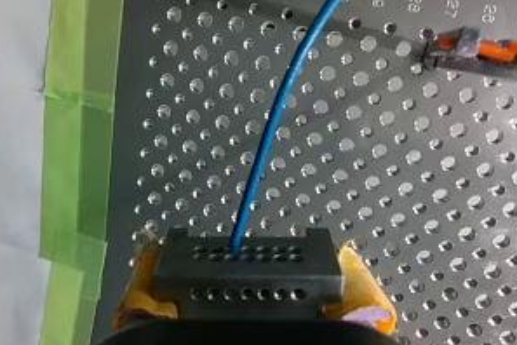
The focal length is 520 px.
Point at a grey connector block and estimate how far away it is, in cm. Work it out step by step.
Pixel: (248, 260)
Edge pixels: (154, 273), (340, 273)
Size in the image = 340 - 154 = 186 px
Actual size: about 4.4 cm
Distance = focal length * actual size / size in the image = 520 * 4.4 / 186 = 12.3 cm
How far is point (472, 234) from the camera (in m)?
0.32
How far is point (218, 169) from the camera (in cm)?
34.5
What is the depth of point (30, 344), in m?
0.41
